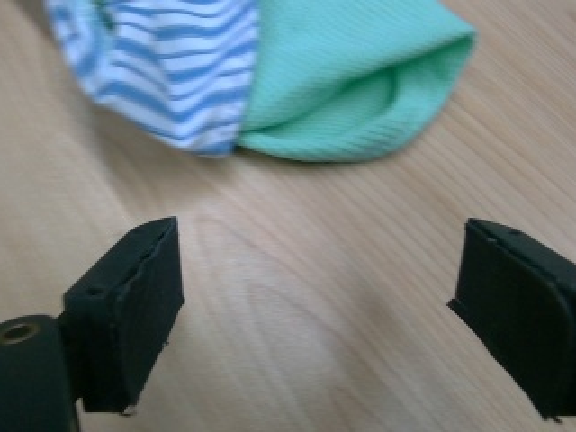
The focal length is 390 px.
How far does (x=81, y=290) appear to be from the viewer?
0.209ft

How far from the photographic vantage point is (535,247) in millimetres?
79

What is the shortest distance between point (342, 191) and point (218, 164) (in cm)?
4.5

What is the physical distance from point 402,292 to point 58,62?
0.15m

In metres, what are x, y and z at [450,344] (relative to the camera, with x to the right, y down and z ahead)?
(0.053, 0.042, 0.126)

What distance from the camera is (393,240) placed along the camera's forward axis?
5.41 inches

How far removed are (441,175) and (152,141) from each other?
0.358ft

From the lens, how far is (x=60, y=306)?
11.1 cm

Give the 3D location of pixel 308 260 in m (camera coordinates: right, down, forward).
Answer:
(0.007, 0.015, 0.129)

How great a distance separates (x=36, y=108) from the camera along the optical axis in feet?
0.44

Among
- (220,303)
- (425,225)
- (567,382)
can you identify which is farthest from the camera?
(425,225)

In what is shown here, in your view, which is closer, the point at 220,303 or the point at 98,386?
the point at 98,386

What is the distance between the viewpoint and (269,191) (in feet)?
0.45

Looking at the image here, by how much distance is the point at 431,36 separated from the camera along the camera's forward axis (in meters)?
0.14

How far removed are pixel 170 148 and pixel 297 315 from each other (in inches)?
2.85

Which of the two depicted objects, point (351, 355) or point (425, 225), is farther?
point (425, 225)

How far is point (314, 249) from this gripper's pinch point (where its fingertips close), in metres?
0.02

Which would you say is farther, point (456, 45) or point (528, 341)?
point (456, 45)

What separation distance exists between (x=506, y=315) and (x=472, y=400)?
0.06m

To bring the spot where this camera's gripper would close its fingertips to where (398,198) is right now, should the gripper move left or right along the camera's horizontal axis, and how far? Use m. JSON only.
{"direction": "right", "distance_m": 0.033}

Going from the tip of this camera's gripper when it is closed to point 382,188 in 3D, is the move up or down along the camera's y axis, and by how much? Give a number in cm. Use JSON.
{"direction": "up", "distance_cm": 1.9}

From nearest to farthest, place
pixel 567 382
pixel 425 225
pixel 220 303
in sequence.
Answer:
pixel 567 382 < pixel 220 303 < pixel 425 225

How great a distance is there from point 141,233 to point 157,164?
0.05 m

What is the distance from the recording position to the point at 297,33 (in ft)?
0.48

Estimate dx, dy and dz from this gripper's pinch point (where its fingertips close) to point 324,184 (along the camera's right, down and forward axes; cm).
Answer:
(0.5, -2.0, 2.9)

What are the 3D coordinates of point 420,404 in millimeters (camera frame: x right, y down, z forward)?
(40, 57, 118)

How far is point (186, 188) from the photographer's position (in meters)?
0.13
